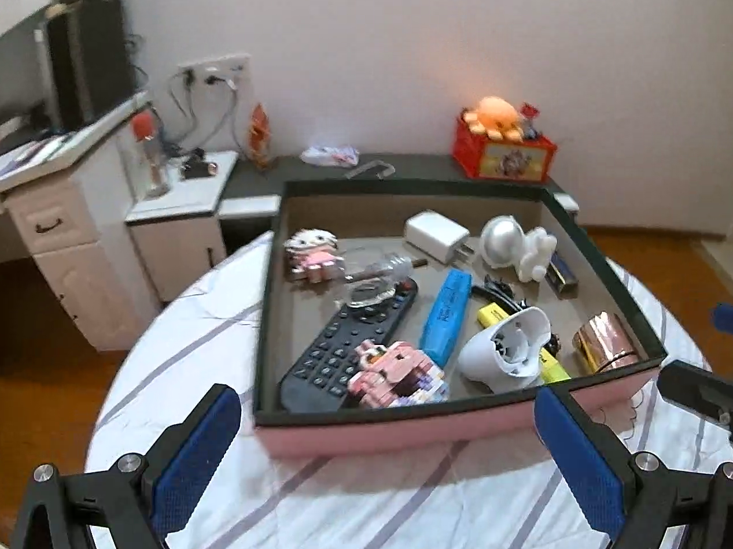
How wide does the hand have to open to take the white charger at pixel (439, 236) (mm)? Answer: About 55 mm
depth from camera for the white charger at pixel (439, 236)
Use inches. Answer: About 12.7 in
